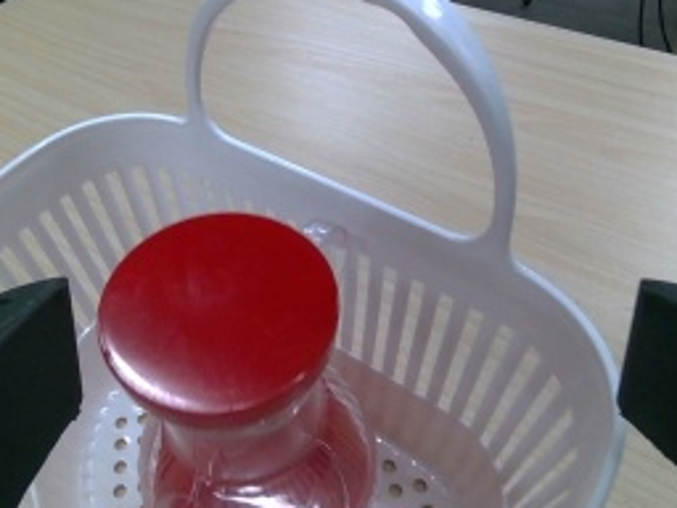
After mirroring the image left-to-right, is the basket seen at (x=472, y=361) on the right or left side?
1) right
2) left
2)
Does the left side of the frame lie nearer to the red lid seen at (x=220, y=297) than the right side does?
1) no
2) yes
2)
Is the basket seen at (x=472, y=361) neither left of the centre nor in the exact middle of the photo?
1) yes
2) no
1)
